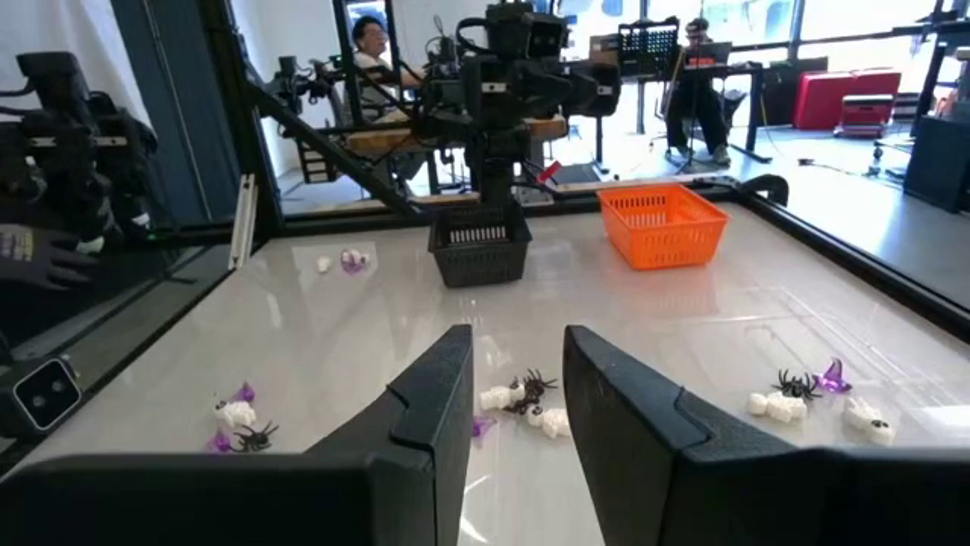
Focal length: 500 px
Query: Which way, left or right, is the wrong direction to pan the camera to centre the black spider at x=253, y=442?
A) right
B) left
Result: A
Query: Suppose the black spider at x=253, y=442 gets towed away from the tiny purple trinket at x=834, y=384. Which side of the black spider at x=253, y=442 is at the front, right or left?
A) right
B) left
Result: B
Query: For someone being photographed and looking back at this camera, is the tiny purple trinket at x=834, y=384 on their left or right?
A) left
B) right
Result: A
